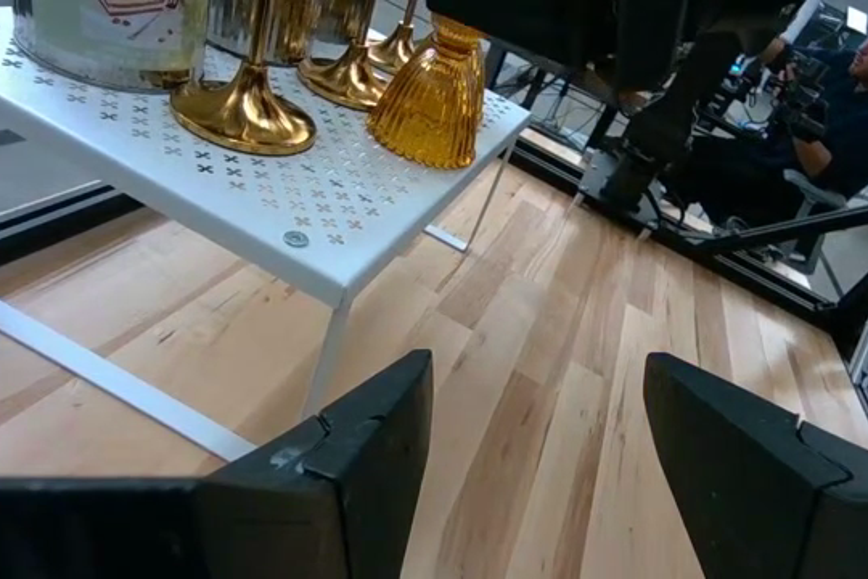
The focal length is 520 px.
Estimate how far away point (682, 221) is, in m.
0.800
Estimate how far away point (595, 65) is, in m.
0.230
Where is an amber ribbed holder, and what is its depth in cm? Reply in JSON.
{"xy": [423, 119], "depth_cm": 30.2}
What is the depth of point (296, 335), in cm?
38.0
